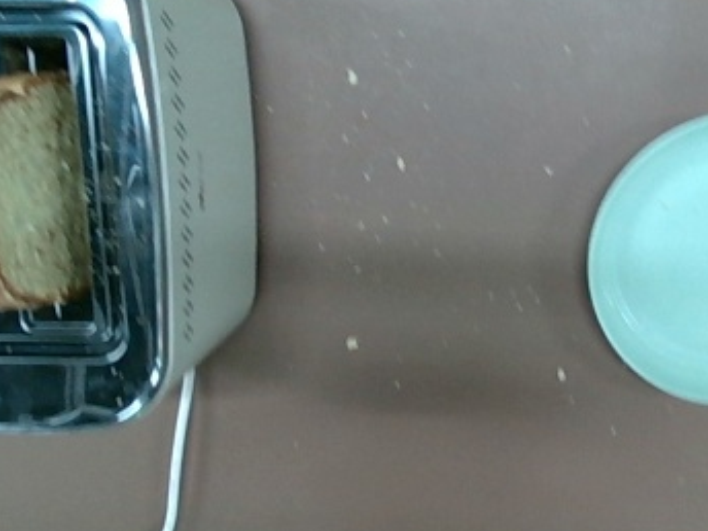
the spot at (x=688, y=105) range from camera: 50.5cm
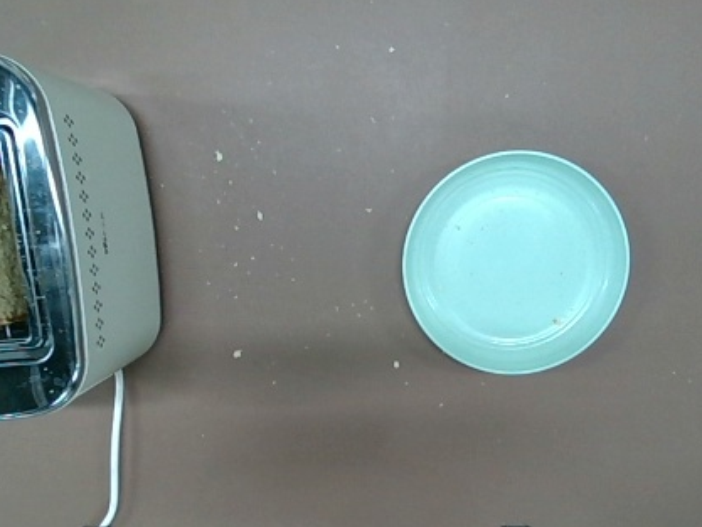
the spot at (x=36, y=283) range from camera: 43.6cm
